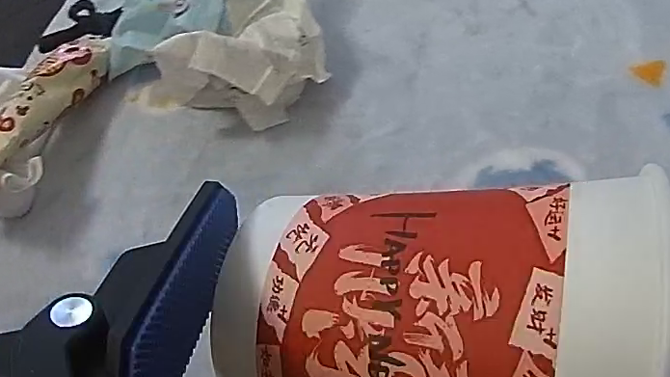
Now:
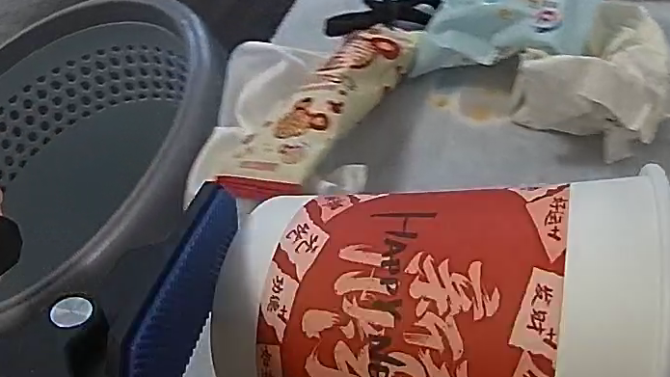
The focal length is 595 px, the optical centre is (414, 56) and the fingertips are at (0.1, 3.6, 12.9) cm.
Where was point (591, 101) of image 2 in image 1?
[203, 72]
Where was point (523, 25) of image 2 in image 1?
[171, 14]
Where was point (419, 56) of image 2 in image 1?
[111, 59]
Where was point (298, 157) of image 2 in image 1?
out of view
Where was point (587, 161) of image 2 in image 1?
[243, 132]
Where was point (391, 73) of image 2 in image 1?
[86, 77]
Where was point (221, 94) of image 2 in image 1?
out of view
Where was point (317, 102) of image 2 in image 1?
[9, 109]
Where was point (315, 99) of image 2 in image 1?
[9, 107]
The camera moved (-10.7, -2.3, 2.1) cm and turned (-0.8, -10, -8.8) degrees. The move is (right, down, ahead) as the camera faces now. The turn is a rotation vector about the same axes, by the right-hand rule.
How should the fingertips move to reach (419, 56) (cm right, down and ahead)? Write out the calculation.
In image 1: (111, 59)
Lens distortion: too large to triangulate
Estimated depth ≈ 28.2 cm
Right of the camera = (x - centre x) · depth / focal length = (419 - 414) · 28.2 / 595 = 0.2 cm
Down from the camera = (y - centre y) · depth / focal length = (56 - 56) · 28.2 / 595 = 0.0 cm
From the fingertips = (right, down, depth) - fingertips = (0.2, 0.0, 28.2) - (0.1, 3.6, 12.9) = (0.1, -3.6, 15.3) cm
Is that point where the fingertips would close? no
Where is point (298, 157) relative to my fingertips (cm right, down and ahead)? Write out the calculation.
In image 1: out of view, so can't triangulate
Estimated depth ≈ 21.1 cm
Right of the camera = (x - centre x) · depth / focal length = (298 - 414) · 21.1 / 595 = -4.1 cm
Down from the camera = (y - centre y) · depth / focal length = (157 - 56) · 21.1 / 595 = 3.6 cm
From the fingertips = (right, down, depth) - fingertips = (-4.1, 3.6, 21.1) - (0.1, 3.6, 12.9) = (-4.2, 0.0, 8.2) cm
Is that point where the fingertips would close? no
